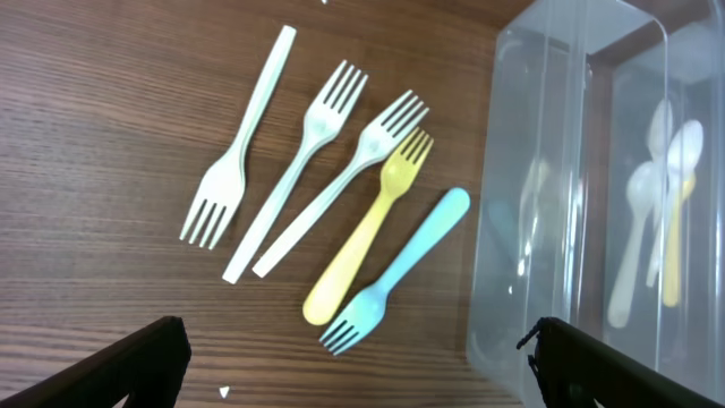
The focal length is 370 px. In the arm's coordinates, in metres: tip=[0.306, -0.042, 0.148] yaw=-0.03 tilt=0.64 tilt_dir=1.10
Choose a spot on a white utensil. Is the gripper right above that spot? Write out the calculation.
White utensil: at (220, 192)
Going straight down, the gripper lands at: (288, 279)
Offset right in the image ≈ -0.047 m
Offset up in the image ≈ 0.057 m
Image right, in the arm's axes = (cos(yaw), sin(yaw)) = (cos(-0.03), sin(-0.03)) = (1.000, -0.030)
Image up, in the arm's axes = (-sin(yaw), cos(yaw)) = (0.030, 1.000)
Move = offset right · image right + offset up · image up = -0.047 · (1.000, -0.030) + 0.057 · (0.030, 1.000) = (-0.045, 0.058) m
New position = tip + move = (0.306, -0.042) + (-0.045, 0.058) = (0.261, 0.016) m
Distance to move = √((-0.045)² + 0.058²) = 0.073 m
Lined up (within 0.02 m)? 0.073 ≥ 0.02, so no
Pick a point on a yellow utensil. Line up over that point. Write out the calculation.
Yellow utensil: at (403, 163)
Going straight down, the gripper lands at: (288, 279)
Offset right in the image ≈ 0.082 m
Offset up in the image ≈ 0.086 m
Image right, in the arm's axes = (cos(yaw), sin(yaw)) = (cos(-0.03), sin(-0.03)) = (1.000, -0.030)
Image up, in the arm's axes = (-sin(yaw), cos(yaw)) = (0.030, 1.000)
Move = offset right · image right + offset up · image up = 0.082 · (1.000, -0.030) + 0.086 · (0.030, 1.000) = (0.085, 0.084) m
New position = tip + move = (0.306, -0.042) + (0.085, 0.084) = (0.391, 0.042) m
Distance to move = √(0.085² + 0.084²) = 0.120 m
Lined up to begin with (within 0.02 m)? 0.120 ≥ 0.02, so no
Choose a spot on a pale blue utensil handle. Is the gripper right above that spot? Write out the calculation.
Pale blue utensil handle: at (446, 214)
Going straight down, the gripper lands at: (288, 279)
Offset right in the image ≈ 0.118 m
Offset up in the image ≈ 0.049 m
Image right, in the arm's axes = (cos(yaw), sin(yaw)) = (cos(-0.03), sin(-0.03)) = (1.000, -0.030)
Image up, in the arm's axes = (-sin(yaw), cos(yaw)) = (0.030, 1.000)
Move = offset right · image right + offset up · image up = 0.118 · (1.000, -0.030) + 0.049 · (0.030, 1.000) = (0.119, 0.045) m
New position = tip + move = (0.306, -0.042) + (0.119, 0.045) = (0.425, 0.003) m
Distance to move = √(0.119² + 0.045²) = 0.127 m
Lined up (within 0.02 m)? 0.127 ≥ 0.02, so no
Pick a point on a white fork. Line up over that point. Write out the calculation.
White fork: at (393, 124)
Going straight down, the gripper lands at: (288, 279)
Offset right in the image ≈ 0.075 m
Offset up in the image ≈ 0.116 m
Image right, in the arm's axes = (cos(yaw), sin(yaw)) = (cos(-0.03), sin(-0.03)) = (1.000, -0.030)
Image up, in the arm's axes = (-sin(yaw), cos(yaw)) = (0.030, 1.000)
Move = offset right · image right + offset up · image up = 0.075 · (1.000, -0.030) + 0.116 · (0.030, 1.000) = (0.078, 0.114) m
New position = tip + move = (0.306, -0.042) + (0.078, 0.114) = (0.384, 0.072) m
Distance to move = √(0.078² + 0.114²) = 0.138 m
Lined up to begin with (within 0.02 m)? 0.138 ≥ 0.02, so no
